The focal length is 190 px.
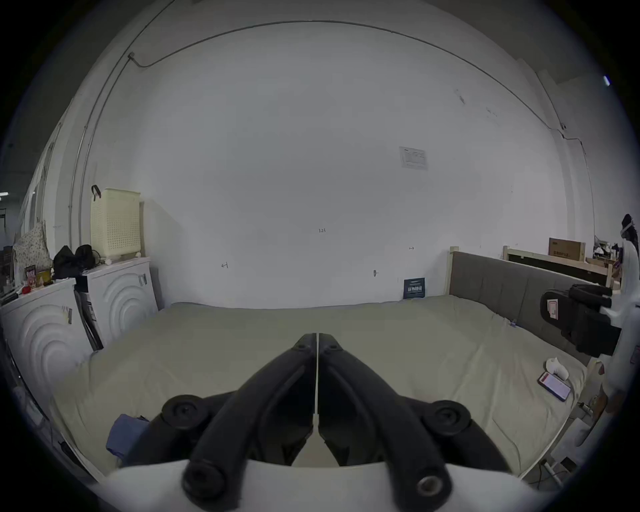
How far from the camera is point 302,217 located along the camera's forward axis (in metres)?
1.127

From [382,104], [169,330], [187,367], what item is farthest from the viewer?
[382,104]

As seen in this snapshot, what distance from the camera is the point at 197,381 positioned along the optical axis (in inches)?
17.24

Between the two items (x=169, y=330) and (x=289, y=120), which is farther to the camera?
(x=289, y=120)

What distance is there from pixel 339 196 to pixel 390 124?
676 millimetres

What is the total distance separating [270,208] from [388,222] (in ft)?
2.467

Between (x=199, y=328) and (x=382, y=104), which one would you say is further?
(x=382, y=104)

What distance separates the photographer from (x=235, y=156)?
1045mm

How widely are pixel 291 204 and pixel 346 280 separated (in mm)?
584

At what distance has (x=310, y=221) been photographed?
113.3 cm

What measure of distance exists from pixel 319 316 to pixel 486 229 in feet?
5.121

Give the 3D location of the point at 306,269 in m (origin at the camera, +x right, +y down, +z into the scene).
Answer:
(-0.087, 0.081, 1.167)

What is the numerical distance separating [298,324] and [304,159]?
96.4 centimetres

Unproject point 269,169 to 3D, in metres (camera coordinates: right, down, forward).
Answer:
(-0.319, -0.548, 1.074)

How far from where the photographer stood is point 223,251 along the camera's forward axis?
1122 millimetres

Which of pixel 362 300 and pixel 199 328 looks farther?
pixel 362 300

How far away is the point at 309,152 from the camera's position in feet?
3.522

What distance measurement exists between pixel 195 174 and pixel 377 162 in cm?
123.6

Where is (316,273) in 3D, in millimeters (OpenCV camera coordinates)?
(-21, 106, 1173)

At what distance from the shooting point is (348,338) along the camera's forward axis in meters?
0.759

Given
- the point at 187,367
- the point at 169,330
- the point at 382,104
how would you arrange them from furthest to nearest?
the point at 382,104
the point at 169,330
the point at 187,367

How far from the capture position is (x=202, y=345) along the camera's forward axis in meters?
0.646

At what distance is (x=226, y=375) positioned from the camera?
49.6 centimetres
